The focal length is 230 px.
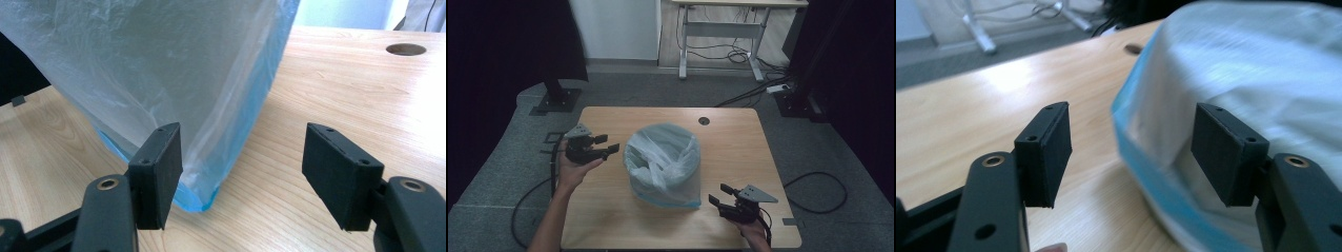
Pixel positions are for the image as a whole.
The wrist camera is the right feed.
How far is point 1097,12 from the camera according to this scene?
2086mm

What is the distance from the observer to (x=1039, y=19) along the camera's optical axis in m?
1.85

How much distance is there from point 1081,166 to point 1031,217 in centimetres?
8.6

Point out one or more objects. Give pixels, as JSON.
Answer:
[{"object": "bag", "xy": [1259, 79]}]

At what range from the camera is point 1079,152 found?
318mm

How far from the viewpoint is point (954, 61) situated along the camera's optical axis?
4.427 feet

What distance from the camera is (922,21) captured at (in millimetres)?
1335

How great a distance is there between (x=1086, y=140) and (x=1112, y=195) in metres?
0.09

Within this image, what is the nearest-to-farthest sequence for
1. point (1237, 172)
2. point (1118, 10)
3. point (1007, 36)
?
point (1237, 172), point (1007, 36), point (1118, 10)

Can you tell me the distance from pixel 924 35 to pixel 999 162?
1.81 meters

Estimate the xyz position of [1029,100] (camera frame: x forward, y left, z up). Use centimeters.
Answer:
(37.1, 14.7, 4.2)

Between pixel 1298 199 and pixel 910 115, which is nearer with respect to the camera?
pixel 1298 199

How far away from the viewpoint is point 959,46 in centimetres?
144.8

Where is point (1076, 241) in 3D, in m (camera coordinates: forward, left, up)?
(0.243, 0.046, -0.123)

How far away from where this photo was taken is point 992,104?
354mm

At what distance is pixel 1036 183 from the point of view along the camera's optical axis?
0.08m

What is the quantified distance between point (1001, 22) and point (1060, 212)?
1911 mm

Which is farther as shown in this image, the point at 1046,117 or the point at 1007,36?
the point at 1007,36
